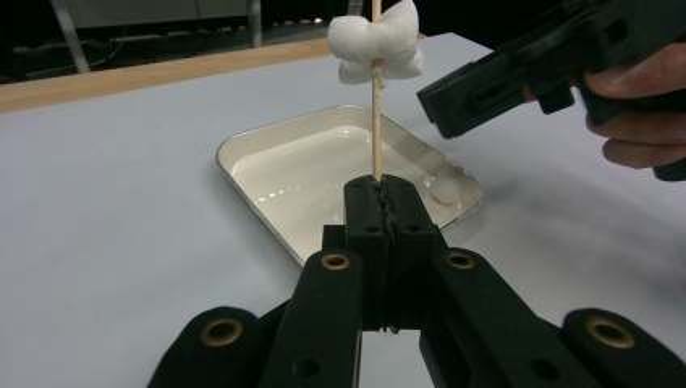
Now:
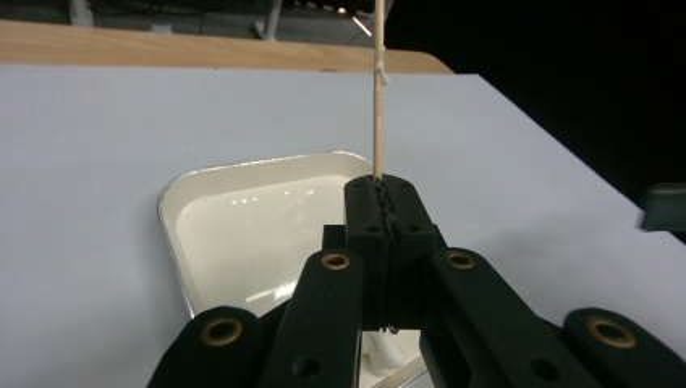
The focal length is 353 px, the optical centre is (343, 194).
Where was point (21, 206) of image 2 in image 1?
[122, 182]
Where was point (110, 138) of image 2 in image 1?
[166, 132]
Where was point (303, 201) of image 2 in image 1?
[325, 146]
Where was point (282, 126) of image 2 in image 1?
[293, 101]
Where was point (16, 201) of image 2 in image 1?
[118, 180]
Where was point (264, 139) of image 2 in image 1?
[282, 112]
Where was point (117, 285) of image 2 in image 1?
[205, 218]
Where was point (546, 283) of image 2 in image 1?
[545, 171]
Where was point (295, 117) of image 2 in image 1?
[302, 93]
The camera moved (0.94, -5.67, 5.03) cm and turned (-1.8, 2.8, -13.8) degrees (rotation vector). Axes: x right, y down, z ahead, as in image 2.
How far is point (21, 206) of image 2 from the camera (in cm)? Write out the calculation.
In image 1: (122, 182)
Lens distortion: small
Corrected for the turn = (122, 182) rotated by (1.8, -2.8, 13.8) degrees = (107, 114)
Parallax in y = 114 - 206 = -92 px
Pixels from centre = 114 - 194 = -80 px
Depth = (focal length * move down - pixels from centre * move ahead) / parallax = (353 * (-5.67) - (-80) * 5.03) / (-92) = (-2001.51 - (-402.4)) / (-92) = -1599.11 / (-92) = 17.4 cm
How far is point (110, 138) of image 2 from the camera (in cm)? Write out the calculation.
In image 1: (166, 132)
Lens distortion: small
Corrected for the turn = (166, 132) rotated by (1.8, -2.8, 13.8) degrees = (165, 75)
Parallax in y = 75 - 138 = -63 px
Pixels from centre = 75 - 194 = -119 px
Depth = (focal length * move down - pixels from centre * move ahead) / parallax = (353 * (-5.67) - (-119) * 5.03) / (-63) = (-2001.51 - (-598.57)) / (-63) = -1402.94 / (-63) = 22.3 cm
